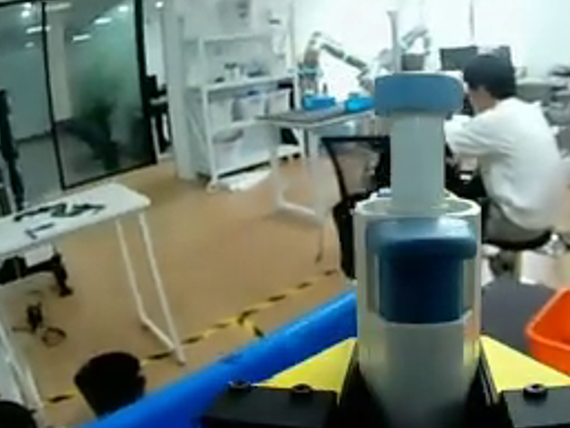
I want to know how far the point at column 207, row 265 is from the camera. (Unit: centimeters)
The depth is 298.6 centimeters.
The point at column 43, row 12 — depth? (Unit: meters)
Somewhere near 4.726 meters.
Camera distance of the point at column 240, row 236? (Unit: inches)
Roughly 133.1 inches from the viewpoint.
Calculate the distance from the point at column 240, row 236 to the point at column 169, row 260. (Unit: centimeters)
It's about 55.6 centimeters.
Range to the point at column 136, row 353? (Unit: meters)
Roughly 2.141 meters.
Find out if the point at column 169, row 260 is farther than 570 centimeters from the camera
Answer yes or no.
no
